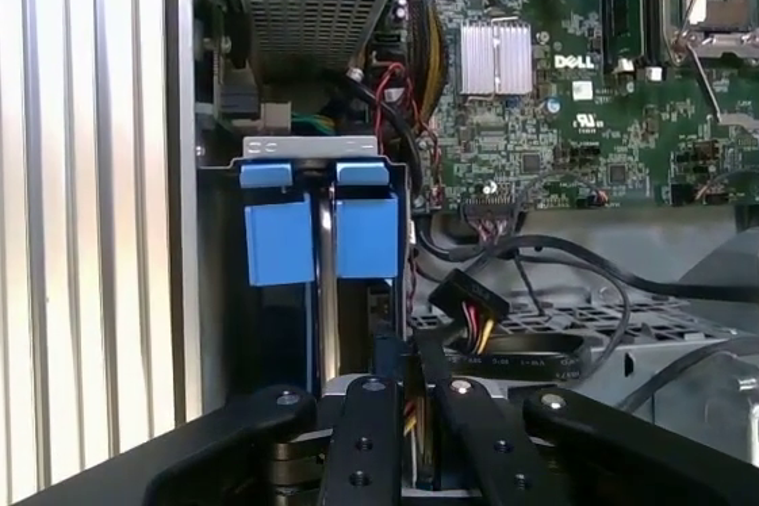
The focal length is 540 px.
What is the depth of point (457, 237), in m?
0.332
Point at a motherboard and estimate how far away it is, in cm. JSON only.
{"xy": [635, 73], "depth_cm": 32.9}
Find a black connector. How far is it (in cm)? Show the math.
Pixel: (460, 290)
Opposite edges: (440, 283), (497, 321)
Span in the image = sqrt((497 - 440)^2 + (321 - 283)^2) = 69 px
Real span: about 2.3 cm
Distance = focal length * real span / span in the image = 540 * 2.3 / 69 = 18.0 cm
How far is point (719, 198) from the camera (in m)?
0.351
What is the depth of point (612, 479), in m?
0.088
